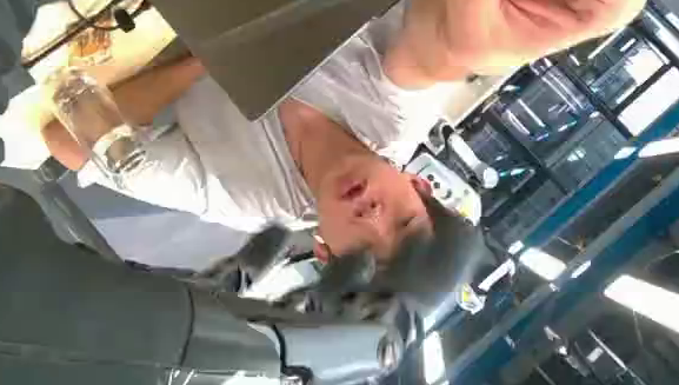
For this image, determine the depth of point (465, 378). It's roughly 4.085 meters from the lens.
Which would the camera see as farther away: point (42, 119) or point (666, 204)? point (666, 204)
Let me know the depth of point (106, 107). Maybe 0.575 meters.
